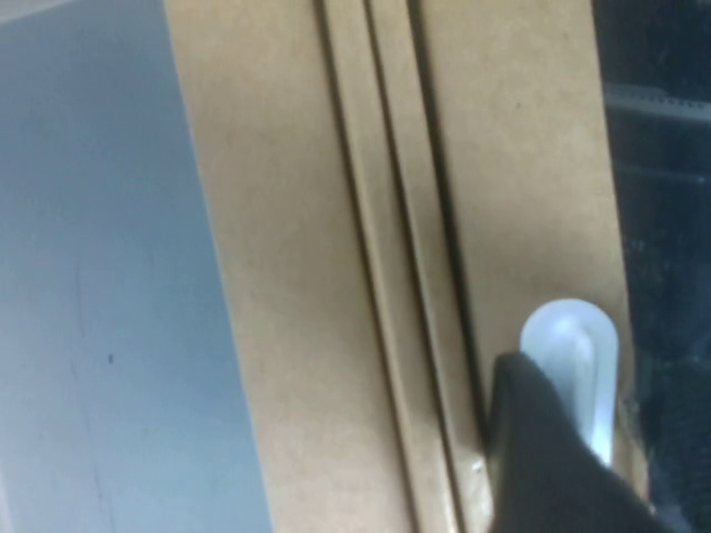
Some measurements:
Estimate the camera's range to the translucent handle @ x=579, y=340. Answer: around 119 millimeters
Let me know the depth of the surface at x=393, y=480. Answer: around 126 millimeters
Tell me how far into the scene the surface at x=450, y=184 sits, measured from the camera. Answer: around 121 millimeters
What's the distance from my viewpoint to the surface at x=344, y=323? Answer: around 125 millimeters
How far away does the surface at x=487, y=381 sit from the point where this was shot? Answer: around 124 millimeters
